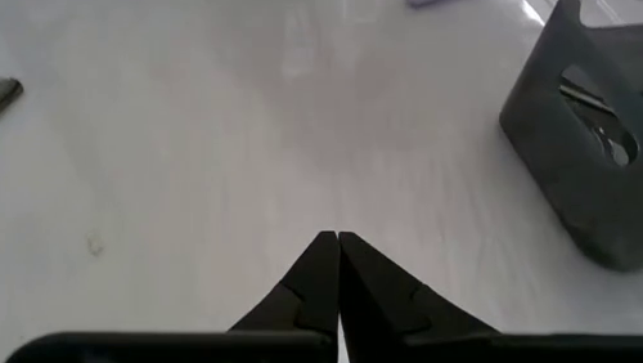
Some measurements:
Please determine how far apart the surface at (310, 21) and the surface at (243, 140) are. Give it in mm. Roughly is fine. around 136 mm
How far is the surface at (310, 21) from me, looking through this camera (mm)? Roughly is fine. around 331 mm
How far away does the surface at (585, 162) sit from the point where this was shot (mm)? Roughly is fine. around 227 mm
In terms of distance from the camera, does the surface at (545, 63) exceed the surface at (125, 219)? yep
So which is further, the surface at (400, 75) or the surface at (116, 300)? the surface at (400, 75)
